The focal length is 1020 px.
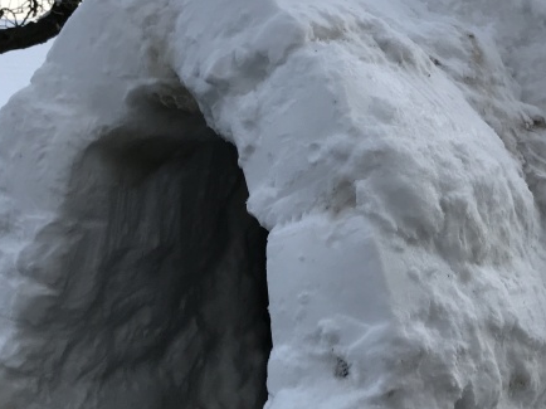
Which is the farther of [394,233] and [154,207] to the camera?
[154,207]

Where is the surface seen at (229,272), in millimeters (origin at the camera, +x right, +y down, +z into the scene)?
(-194, 307, 4627)

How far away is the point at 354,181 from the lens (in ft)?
9.52

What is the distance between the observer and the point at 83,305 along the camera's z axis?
393 centimetres

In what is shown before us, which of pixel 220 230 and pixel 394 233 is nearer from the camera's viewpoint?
pixel 394 233

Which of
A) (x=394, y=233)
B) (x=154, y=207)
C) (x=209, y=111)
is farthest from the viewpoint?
(x=154, y=207)

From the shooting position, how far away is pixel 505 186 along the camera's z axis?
3376 mm

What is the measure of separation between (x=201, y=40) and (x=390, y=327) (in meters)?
1.24

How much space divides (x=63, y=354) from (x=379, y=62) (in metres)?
1.68

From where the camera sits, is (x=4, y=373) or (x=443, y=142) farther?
(x=4, y=373)

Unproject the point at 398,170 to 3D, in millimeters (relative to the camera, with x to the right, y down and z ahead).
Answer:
(358, -97, 2898)

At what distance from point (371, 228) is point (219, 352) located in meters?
1.92

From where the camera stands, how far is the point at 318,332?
282 centimetres

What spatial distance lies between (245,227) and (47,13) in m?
5.17

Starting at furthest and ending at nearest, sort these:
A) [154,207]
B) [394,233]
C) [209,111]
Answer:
[154,207] > [209,111] > [394,233]

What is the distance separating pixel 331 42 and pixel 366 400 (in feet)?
3.89

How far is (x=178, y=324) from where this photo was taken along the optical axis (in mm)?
4393

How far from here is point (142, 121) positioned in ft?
12.4

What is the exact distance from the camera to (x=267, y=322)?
480 centimetres

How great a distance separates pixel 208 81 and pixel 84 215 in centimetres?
85

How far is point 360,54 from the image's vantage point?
330 centimetres

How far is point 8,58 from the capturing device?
93.1 feet

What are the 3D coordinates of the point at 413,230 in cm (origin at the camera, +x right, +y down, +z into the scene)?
(40, 8, 290)
